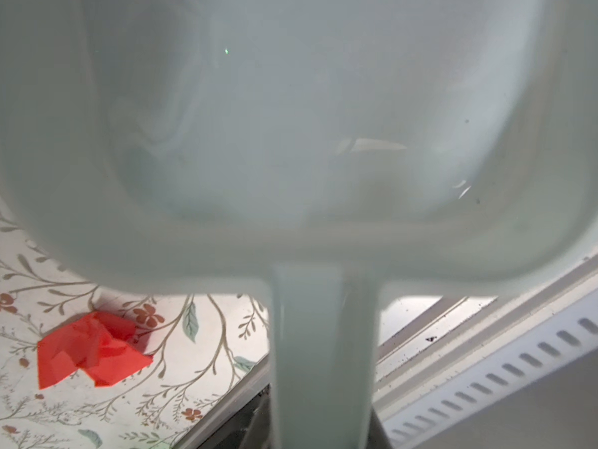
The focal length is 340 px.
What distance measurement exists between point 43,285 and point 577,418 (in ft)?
1.05

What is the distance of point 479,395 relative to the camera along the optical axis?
0.658 ft

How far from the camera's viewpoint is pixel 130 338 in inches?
7.39

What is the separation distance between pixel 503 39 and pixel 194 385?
0.733ft

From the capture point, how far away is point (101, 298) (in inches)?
6.91

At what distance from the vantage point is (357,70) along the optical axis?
9.4 cm

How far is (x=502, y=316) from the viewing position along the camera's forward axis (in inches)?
6.37

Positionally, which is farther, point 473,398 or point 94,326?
point 473,398

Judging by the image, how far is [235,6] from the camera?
9.0cm

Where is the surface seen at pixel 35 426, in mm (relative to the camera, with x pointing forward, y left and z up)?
(258, 193, -139)

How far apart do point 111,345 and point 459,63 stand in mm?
179

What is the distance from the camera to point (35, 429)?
0.26m

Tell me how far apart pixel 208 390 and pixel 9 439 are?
0.613 ft

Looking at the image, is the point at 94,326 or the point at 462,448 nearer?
the point at 94,326

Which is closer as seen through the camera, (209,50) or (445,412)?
(209,50)

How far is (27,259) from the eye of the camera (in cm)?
16.5

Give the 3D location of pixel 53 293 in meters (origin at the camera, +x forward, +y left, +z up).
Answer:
(0.176, 0.123, -0.032)

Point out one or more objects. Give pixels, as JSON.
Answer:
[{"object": "dustpan", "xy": [309, 106]}]
